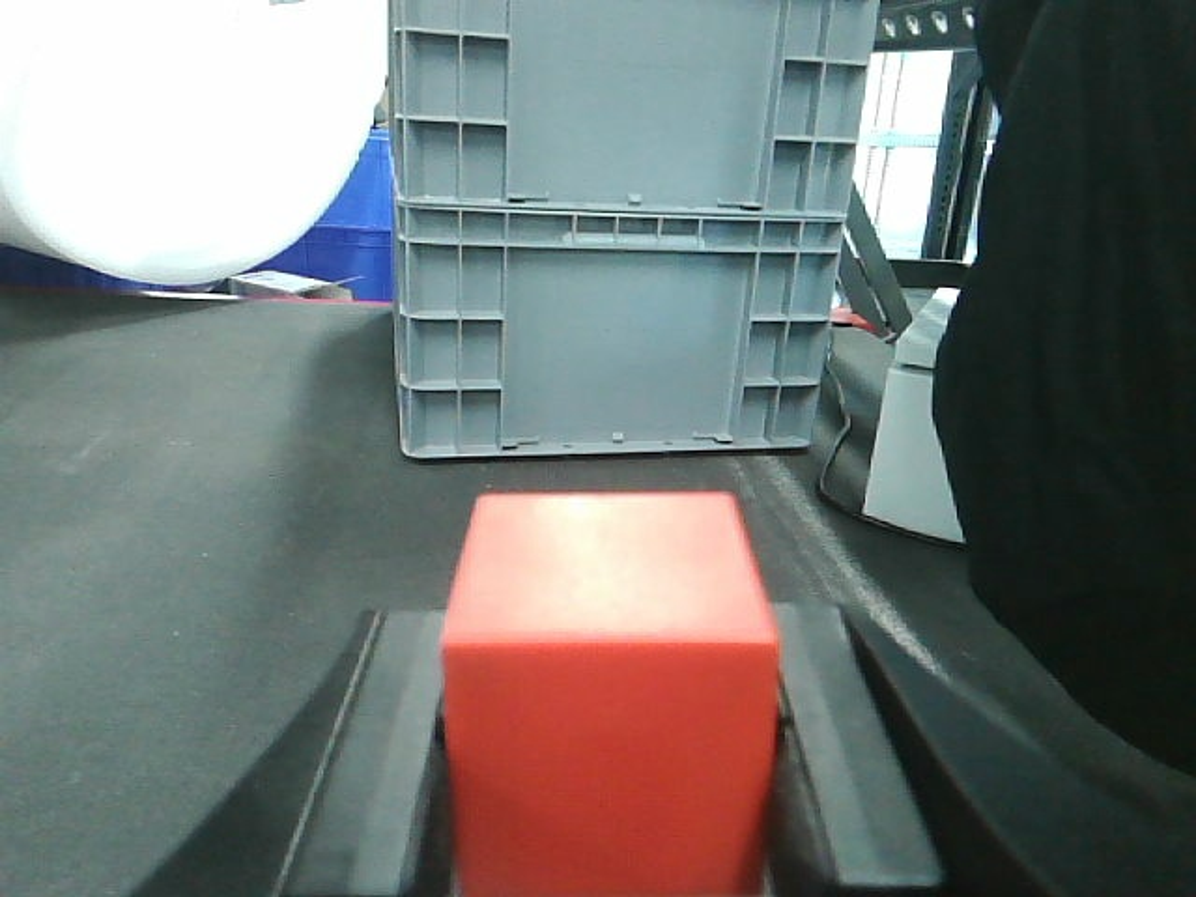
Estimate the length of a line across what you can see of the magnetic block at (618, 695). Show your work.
Physical size ≈ 3.1 cm
Edges: (445, 695), (776, 695)
Apparent size = 776 − 445 = 331 px
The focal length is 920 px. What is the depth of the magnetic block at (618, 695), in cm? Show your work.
Distance = focal length × physical size ÷ apparent size = 920 × 3.1 ÷ 331 = 8.6 cm
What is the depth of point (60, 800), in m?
0.446
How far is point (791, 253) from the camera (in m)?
0.887
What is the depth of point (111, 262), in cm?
119.3
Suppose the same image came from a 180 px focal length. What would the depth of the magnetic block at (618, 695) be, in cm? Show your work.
Distance = focal length × physical size ÷ apparent size = 180 × 3.1 ÷ 331 = 1.7 cm
